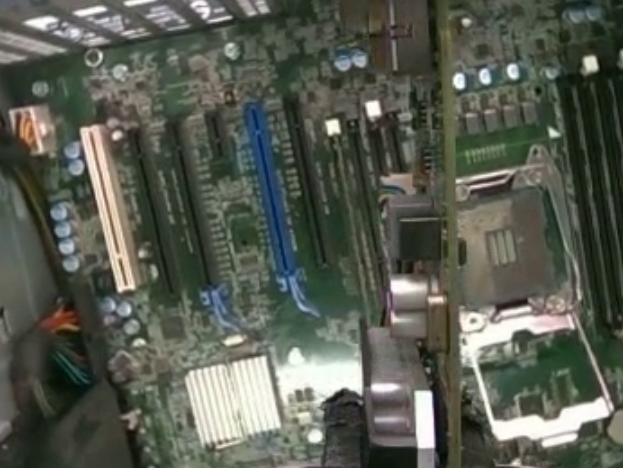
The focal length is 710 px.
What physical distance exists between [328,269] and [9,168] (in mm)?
167

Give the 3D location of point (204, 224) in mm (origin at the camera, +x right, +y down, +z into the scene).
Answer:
(-55, -5, 377)

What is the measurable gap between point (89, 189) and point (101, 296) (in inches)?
2.21

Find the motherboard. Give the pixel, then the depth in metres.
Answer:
[209, 308], 0.384 metres

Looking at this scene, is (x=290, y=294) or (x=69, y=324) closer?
(x=69, y=324)

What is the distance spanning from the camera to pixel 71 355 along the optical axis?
1.173 feet

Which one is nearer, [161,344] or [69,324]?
[69,324]

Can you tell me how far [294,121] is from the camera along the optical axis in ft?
1.188

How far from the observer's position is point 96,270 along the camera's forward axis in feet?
1.254

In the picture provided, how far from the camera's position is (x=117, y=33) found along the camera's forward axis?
0.337 meters

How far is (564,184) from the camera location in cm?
37.1

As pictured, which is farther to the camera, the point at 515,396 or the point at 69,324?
the point at 515,396

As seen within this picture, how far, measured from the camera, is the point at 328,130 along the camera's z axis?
0.351 meters

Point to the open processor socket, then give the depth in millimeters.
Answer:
(515,247), 375 millimeters

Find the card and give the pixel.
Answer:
(442,236)

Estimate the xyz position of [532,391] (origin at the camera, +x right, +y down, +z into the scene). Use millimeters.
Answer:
(122, 87, 388)

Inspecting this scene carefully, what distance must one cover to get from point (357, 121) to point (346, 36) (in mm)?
45

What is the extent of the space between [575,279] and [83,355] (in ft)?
0.851

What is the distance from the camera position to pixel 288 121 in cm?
36.1

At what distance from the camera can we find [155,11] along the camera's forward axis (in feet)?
1.004
